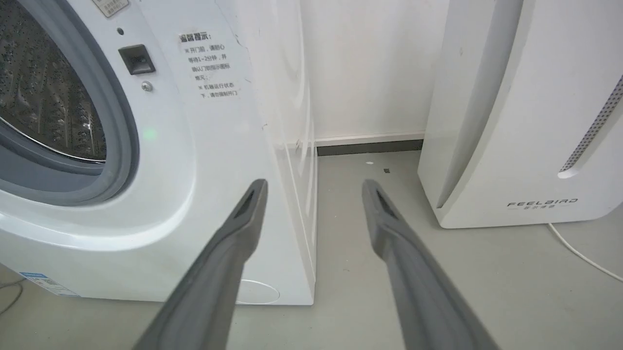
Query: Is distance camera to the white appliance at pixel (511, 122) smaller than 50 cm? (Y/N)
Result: Y
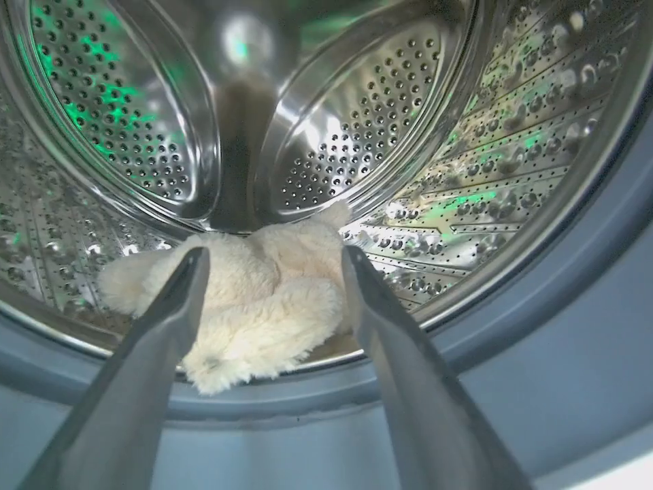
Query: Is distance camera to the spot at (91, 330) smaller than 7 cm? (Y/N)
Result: N
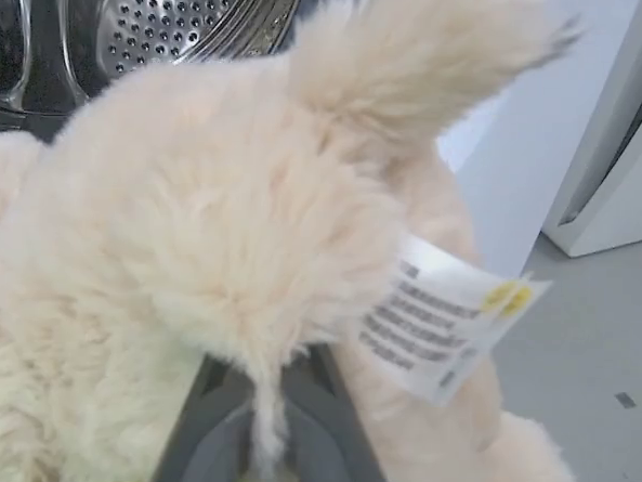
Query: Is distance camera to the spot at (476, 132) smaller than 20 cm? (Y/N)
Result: N
